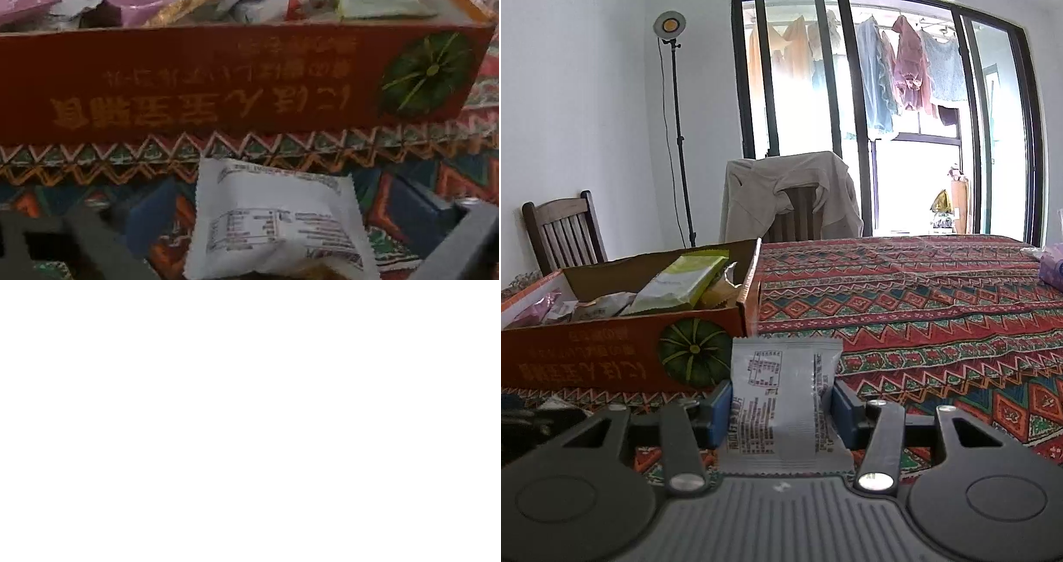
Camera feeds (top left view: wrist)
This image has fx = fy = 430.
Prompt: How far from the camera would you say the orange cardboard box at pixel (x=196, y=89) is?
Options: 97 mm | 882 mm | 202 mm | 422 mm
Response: 202 mm

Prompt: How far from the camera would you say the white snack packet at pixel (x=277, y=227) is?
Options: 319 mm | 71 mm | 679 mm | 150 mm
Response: 150 mm

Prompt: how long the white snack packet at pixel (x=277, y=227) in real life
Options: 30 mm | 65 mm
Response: 65 mm

